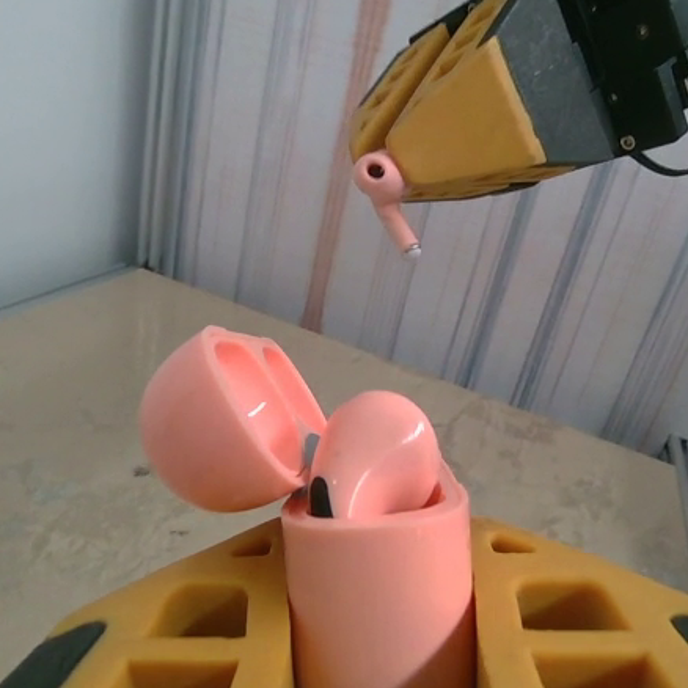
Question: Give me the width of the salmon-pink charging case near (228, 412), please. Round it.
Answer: roughly 2 centimeters

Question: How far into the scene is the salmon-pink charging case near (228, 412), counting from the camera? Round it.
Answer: 6 centimeters.

